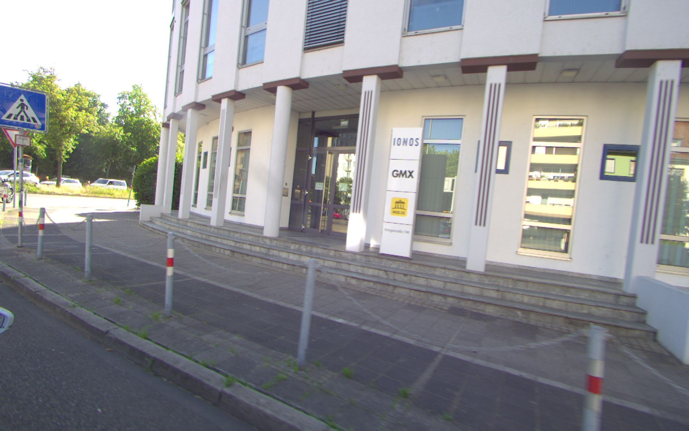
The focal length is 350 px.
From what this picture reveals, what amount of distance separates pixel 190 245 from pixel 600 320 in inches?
348

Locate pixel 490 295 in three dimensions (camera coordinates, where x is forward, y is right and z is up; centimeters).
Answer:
(577, 236, -110)

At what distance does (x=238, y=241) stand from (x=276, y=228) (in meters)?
1.01

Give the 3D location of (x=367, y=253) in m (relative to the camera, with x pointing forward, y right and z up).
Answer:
(7.35, 0.45, -0.57)

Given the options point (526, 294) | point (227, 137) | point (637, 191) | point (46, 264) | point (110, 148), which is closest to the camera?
point (526, 294)

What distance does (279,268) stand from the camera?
23.9 feet

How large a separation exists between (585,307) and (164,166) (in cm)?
1576

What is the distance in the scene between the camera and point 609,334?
16.1 ft

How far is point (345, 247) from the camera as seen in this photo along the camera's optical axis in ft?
26.9

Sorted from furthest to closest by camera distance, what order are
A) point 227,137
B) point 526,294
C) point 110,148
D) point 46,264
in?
point 110,148 > point 227,137 > point 46,264 > point 526,294

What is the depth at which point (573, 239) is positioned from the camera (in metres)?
6.94

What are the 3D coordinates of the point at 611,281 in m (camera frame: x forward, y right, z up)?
(6.72, 5.04, -1.02)

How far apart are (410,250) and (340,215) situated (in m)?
7.45

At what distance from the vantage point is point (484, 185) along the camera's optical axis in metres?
6.20

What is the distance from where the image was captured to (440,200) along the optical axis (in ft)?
26.4

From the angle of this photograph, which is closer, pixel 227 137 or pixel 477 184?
pixel 477 184

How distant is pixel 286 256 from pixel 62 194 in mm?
32735

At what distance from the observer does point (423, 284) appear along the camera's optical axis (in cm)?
621

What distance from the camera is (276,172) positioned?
844 cm

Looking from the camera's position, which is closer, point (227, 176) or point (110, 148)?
point (227, 176)

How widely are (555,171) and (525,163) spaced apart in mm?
596

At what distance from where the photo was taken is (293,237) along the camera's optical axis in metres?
9.06

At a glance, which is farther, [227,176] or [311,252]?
[227,176]
